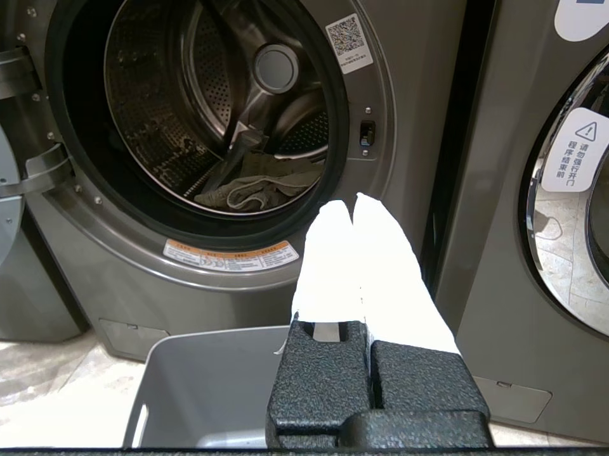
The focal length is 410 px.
For the surface at [83, 152] versus the surface at [283, 190], the deeper object is the surface at [283, 190].
Comparing the surface at [475, 187] with the surface at [141, 193], the nearer to the camera is the surface at [475, 187].
From the surface at [475, 187] to the surface at [141, 193] it is 22.0 inches.
Relative to the surface at [450, 170], the surface at [80, 279] is further back by 8.3 inches.
From the lens, the surface at [604, 340] is about 23.8 inches away.
